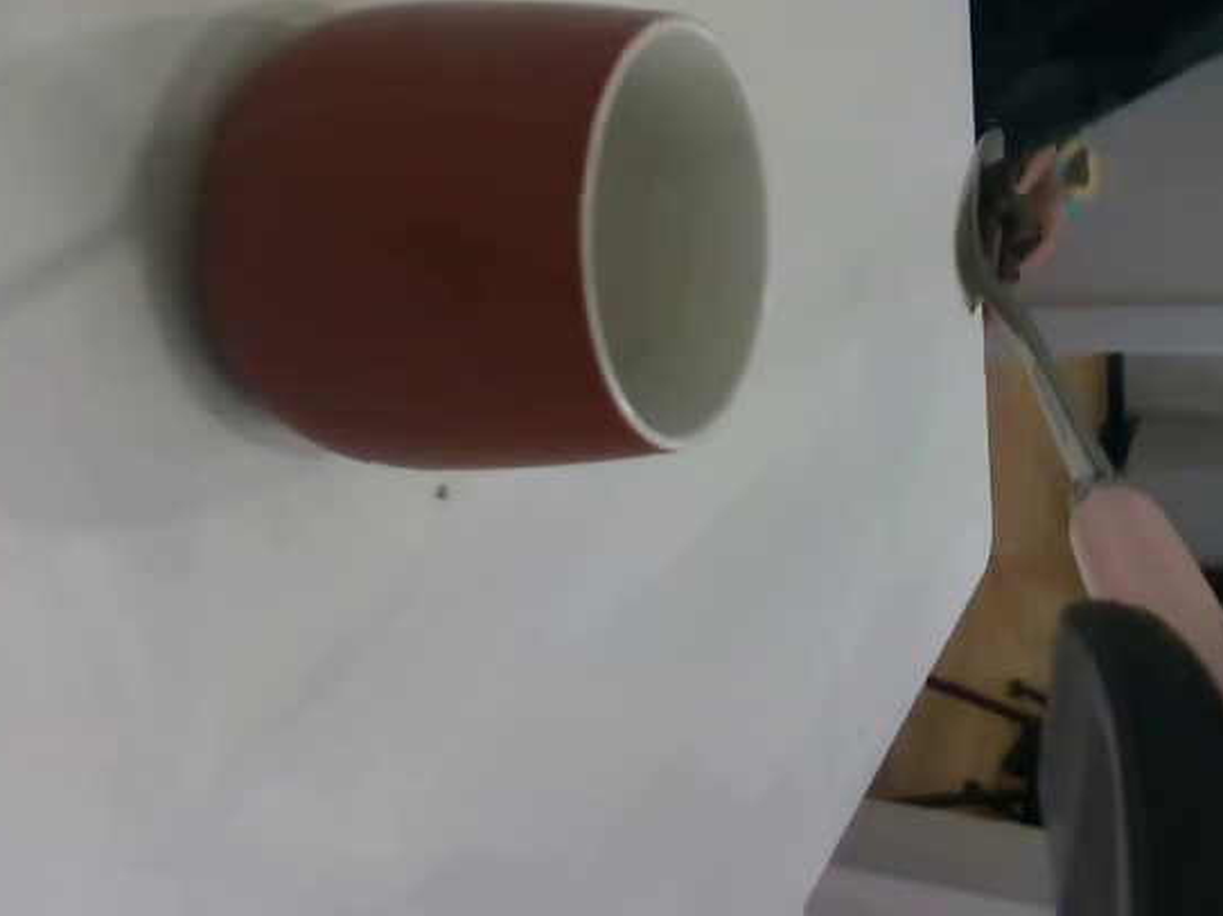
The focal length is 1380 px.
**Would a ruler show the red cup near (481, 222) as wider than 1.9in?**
Yes

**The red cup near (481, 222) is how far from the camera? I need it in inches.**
8.9in

